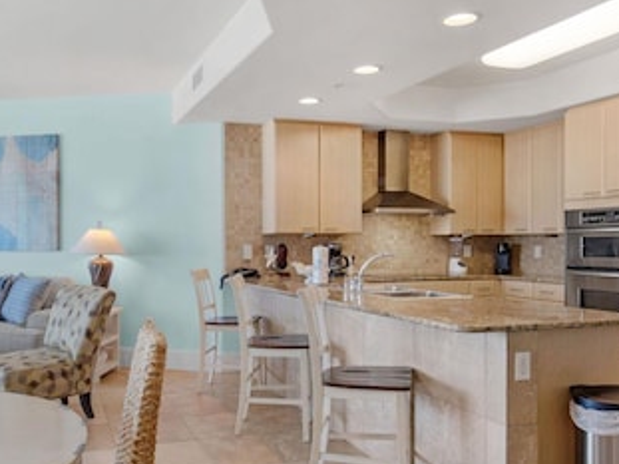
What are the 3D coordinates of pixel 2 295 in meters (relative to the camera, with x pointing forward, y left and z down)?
(4.89, 2.72, 0.57)

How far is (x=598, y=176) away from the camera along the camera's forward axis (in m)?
4.91

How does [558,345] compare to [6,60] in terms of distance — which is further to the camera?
[6,60]

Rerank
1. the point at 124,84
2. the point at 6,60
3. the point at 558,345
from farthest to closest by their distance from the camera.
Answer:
the point at 124,84 → the point at 6,60 → the point at 558,345

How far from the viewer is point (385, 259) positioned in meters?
6.34

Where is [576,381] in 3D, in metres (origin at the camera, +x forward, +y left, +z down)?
(2.70, -1.10, 0.64)

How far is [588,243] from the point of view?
5010mm

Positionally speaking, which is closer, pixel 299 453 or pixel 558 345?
pixel 558 345

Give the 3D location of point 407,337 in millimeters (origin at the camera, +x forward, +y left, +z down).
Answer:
(3135, -477, 544)

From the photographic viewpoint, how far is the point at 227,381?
5105 mm

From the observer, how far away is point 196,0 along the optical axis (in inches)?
136

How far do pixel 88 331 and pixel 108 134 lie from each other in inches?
99.4

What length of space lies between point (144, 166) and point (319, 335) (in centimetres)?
336

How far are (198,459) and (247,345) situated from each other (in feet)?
2.51

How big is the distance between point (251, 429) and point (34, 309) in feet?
7.55

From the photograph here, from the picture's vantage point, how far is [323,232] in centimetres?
573

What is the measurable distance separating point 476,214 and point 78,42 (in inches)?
164

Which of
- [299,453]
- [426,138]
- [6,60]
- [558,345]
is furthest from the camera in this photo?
[426,138]

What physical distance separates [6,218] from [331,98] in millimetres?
3394

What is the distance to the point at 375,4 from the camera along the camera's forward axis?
2843mm

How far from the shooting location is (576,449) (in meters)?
2.58

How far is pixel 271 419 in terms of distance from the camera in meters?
4.08
